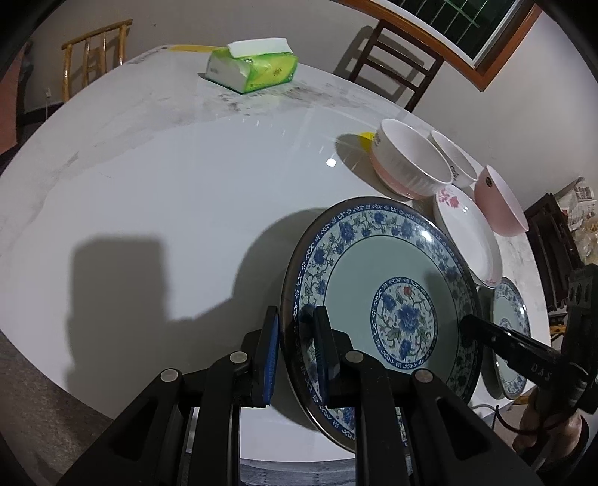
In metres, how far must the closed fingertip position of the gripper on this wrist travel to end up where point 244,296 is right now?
0.045

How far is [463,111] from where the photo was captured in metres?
0.859

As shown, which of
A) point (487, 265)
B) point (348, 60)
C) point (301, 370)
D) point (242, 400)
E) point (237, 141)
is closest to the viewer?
point (242, 400)

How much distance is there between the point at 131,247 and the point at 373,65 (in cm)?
108.7

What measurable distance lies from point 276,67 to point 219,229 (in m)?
0.297

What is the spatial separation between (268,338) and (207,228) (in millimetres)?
114

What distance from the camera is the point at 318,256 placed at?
0.461 feet

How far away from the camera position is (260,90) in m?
0.298

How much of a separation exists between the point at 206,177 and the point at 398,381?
0.680 ft

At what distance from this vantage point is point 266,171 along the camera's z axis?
21.6cm

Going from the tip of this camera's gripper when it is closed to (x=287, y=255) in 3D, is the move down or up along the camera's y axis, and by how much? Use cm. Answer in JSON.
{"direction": "up", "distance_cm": 3.4}

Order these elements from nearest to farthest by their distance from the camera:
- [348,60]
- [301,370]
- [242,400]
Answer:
[242,400]
[301,370]
[348,60]

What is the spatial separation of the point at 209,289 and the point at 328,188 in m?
0.155

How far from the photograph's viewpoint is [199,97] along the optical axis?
251 mm

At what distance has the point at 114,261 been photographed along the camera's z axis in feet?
0.436

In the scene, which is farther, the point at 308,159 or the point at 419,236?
the point at 308,159

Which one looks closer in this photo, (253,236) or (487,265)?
(253,236)

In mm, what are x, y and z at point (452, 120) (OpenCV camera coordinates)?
(882, -767, 932)

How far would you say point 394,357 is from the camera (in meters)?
0.142

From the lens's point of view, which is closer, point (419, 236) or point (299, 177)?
point (419, 236)

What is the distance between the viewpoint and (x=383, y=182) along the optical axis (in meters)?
0.269

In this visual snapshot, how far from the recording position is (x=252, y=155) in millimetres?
220

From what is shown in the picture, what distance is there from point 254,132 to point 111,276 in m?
0.213

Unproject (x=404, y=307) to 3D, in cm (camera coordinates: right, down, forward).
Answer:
(8.2, 4.1, 16.1)

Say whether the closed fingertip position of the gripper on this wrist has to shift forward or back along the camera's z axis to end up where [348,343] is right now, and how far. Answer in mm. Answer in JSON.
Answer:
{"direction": "back", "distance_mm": 42}

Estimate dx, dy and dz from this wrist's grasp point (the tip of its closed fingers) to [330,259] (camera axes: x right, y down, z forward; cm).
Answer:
(2.1, -3.1, 1.6)

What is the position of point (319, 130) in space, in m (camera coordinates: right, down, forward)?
(0.029, -0.169, 0.282)
